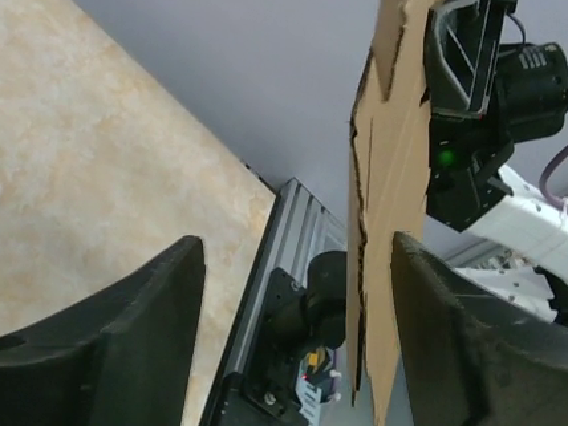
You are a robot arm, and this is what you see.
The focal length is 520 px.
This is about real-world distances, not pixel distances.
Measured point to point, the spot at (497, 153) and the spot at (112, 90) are 0.471 m apart.
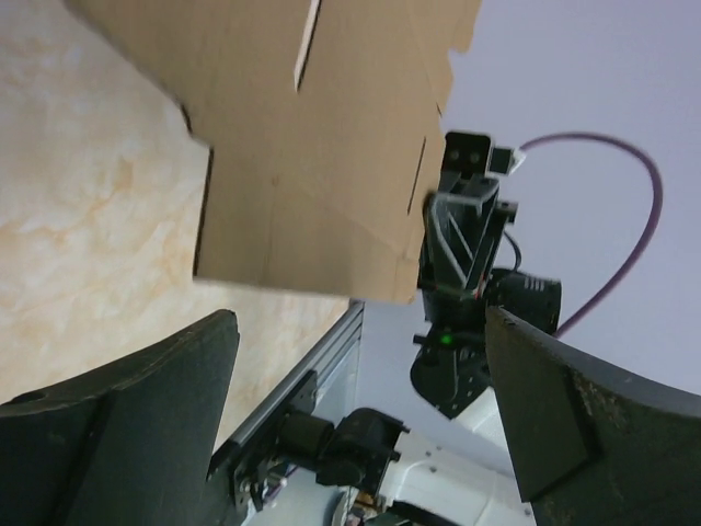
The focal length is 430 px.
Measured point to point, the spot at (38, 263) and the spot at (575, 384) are 0.244 m apart.
